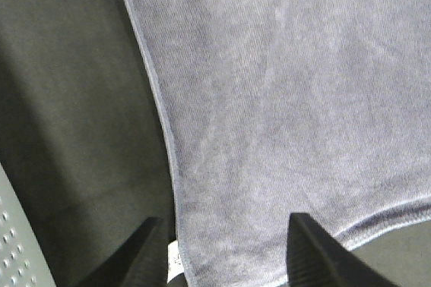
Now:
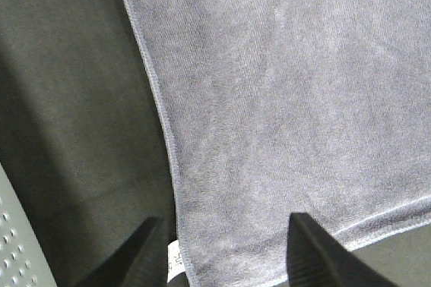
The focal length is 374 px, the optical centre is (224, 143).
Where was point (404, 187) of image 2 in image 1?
[404, 188]
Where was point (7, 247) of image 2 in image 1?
[7, 247]
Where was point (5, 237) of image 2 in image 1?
[5, 236]
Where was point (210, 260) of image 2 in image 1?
[209, 260]
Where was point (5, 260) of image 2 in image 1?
[5, 260]
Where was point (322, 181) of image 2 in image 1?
[321, 182]
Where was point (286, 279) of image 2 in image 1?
[285, 281]
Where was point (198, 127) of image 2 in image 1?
[197, 127]
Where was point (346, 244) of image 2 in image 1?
[344, 243]
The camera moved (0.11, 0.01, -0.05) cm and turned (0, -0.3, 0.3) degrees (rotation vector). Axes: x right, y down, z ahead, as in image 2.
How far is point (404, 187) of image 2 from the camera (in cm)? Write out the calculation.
Match in image 1: (404, 188)
Lens distortion: small
Corrected for the turn = (404, 188) rotated by (0, 0.3, -0.3) degrees = (407, 187)
Shift in x = 407 - 404 = 3 px, too small to triangulate
Depth ≈ 28.5 cm
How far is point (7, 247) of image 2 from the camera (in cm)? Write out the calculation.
Match in image 1: (7, 247)
Lens distortion: small
Corrected for the turn = (7, 247) rotated by (0, 0.3, -0.3) degrees = (10, 248)
Shift in x = 10 - 7 = 3 px, too small to triangulate
Depth ≈ 21.1 cm
